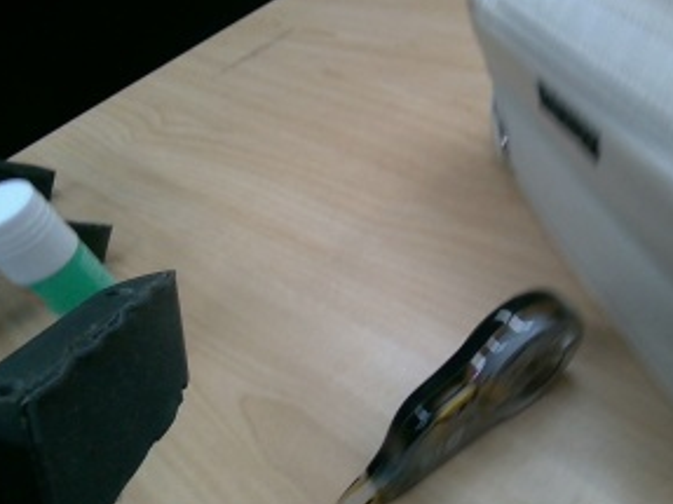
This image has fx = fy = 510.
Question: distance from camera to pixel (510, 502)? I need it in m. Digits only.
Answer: 0.160

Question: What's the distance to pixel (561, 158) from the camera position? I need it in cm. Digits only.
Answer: 18.5

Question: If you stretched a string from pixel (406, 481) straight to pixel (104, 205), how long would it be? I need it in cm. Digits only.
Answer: 27.0

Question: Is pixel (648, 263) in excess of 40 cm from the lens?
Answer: no

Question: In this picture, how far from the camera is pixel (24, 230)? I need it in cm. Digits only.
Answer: 17.6

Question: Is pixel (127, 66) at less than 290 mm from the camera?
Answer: no

